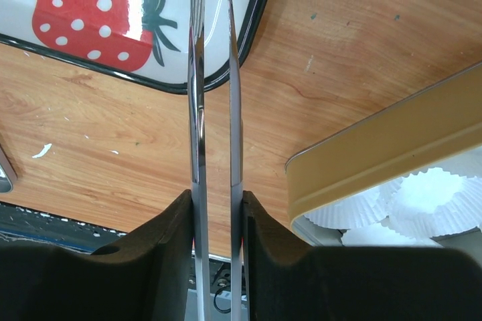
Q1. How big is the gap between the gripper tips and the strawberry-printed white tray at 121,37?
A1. From the end effector fingertips to the strawberry-printed white tray at 121,37 it is 12 centimeters.

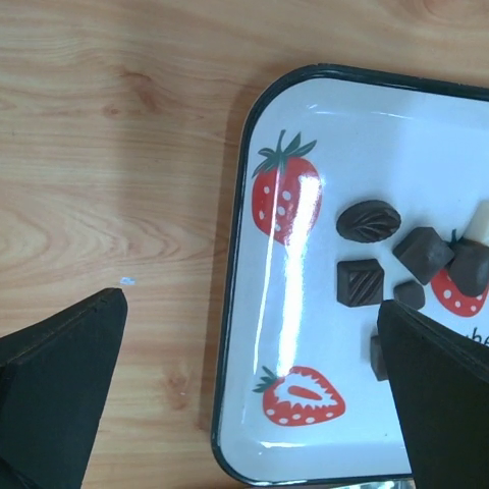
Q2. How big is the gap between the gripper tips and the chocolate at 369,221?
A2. From the end effector fingertips to the chocolate at 369,221 it is 13 centimeters.

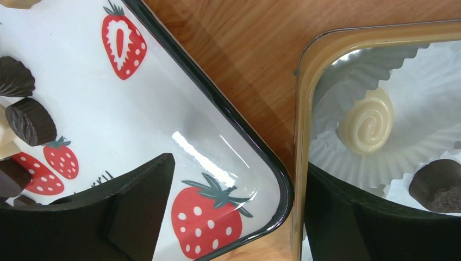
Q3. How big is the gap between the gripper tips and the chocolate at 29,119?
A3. From the end effector fingertips to the chocolate at 29,119 it is 15 centimeters.

